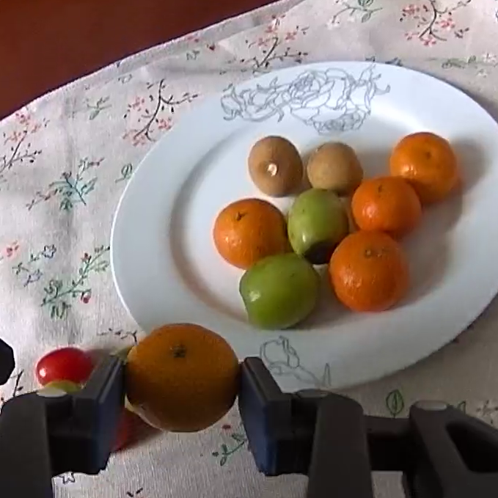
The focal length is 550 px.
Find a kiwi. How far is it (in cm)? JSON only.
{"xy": [273, 163], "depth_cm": 25.5}
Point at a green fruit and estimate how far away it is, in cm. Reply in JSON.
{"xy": [281, 285], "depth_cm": 20.7}
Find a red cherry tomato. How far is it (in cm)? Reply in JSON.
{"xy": [69, 361], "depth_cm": 24.3}
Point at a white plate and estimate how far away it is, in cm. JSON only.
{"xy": [171, 275], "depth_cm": 25.8}
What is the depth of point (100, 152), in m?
0.360
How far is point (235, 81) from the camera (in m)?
0.336
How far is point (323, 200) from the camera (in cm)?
22.7
